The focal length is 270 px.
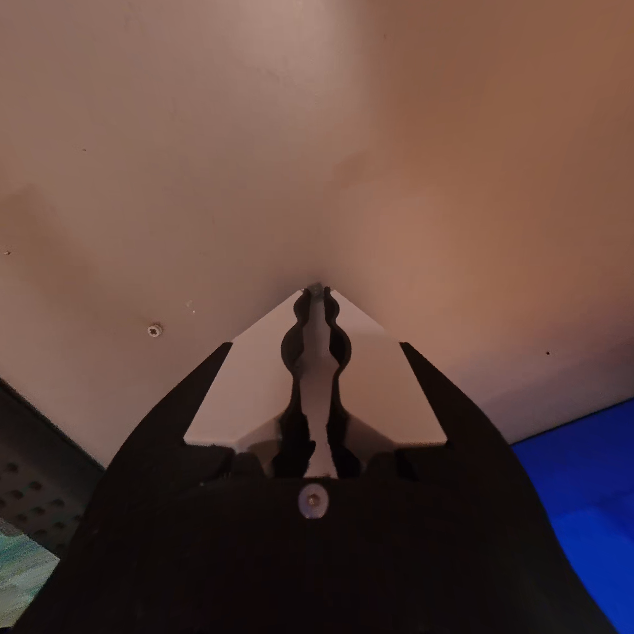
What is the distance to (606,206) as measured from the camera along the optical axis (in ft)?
0.449

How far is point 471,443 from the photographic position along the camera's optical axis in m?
0.064

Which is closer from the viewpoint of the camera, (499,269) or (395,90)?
(395,90)

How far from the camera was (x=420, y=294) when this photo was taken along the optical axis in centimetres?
15.9

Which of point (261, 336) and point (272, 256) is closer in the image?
point (261, 336)

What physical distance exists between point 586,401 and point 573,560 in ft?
0.319

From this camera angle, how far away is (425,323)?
165 millimetres

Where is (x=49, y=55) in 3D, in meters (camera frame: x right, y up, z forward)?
(-0.126, 0.123, 0.125)

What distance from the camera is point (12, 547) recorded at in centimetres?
151.4

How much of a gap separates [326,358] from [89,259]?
15.7cm

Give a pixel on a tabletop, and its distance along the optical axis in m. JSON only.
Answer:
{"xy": [308, 137], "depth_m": 0.132}

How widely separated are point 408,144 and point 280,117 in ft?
0.212

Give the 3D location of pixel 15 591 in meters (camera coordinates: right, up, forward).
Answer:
(-1.905, -1.732, 1.678)

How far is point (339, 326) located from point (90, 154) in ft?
0.524

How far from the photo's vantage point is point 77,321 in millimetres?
175

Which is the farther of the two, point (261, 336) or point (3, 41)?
point (3, 41)

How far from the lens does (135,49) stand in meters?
0.123

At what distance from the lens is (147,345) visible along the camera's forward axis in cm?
18.0
